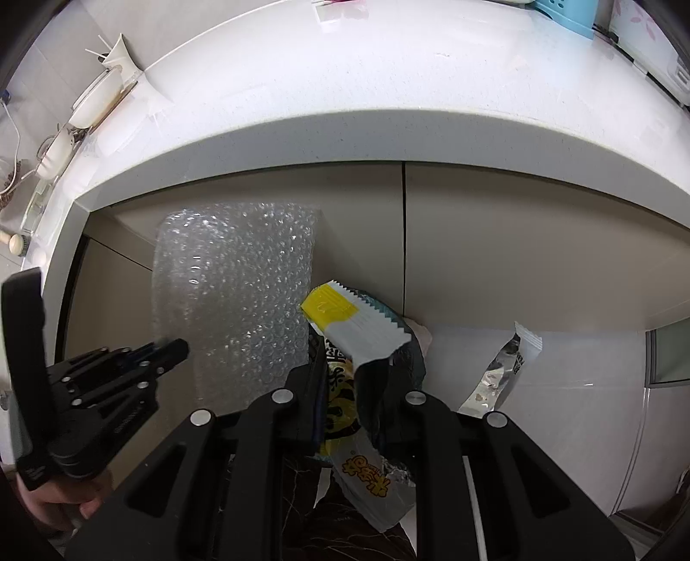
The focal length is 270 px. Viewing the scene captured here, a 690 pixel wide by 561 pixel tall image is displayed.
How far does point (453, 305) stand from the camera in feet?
1.585

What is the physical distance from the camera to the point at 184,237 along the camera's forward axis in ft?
0.644

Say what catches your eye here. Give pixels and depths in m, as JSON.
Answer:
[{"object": "wrapper", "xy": [345, 319], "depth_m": 0.097}, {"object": "counter", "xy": [345, 129], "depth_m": 0.120}]

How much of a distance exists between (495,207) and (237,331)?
9.23 inches

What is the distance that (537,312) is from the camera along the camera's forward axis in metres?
0.446

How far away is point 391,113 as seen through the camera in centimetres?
10.7

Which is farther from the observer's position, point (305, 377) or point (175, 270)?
point (175, 270)

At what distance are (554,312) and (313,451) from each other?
1.856 feet

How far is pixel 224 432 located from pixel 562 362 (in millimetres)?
1038

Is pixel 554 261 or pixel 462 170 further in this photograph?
pixel 554 261

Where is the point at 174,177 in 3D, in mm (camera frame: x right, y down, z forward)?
(-140, -82, 165)

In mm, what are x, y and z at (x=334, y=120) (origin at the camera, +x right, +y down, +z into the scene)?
(-8, -80, 115)

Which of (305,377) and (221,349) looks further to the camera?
(221,349)

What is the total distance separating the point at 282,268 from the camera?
0.215 m

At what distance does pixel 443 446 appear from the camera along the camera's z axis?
0.055 m

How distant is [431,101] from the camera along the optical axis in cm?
10.1

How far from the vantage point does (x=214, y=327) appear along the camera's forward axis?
19.9 centimetres

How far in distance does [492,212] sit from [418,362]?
0.243 m
